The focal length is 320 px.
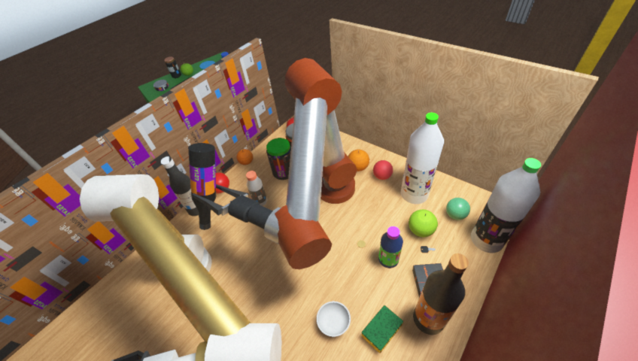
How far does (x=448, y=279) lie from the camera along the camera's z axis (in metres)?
0.593

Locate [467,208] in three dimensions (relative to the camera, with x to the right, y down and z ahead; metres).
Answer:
(0.427, 0.081, 0.921)

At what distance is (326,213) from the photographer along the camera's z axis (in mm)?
1019

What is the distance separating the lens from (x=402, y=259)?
0.895 meters

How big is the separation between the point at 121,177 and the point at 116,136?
1.239 ft

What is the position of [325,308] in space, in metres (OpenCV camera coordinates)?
(0.016, 0.323, 0.808)

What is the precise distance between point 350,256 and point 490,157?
2.517 feet

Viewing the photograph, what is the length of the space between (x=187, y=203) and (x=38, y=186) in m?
0.361

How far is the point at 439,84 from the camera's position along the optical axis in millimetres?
1212

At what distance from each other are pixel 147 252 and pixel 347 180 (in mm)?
586

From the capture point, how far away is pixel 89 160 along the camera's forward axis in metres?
0.897

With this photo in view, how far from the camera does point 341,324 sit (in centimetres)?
79.0

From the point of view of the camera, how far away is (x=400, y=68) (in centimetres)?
126.4

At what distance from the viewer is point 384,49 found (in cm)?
125.4

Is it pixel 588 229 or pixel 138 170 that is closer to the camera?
pixel 588 229

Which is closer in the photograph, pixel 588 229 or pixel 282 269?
pixel 588 229

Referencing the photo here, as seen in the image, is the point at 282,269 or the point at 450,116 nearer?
the point at 282,269
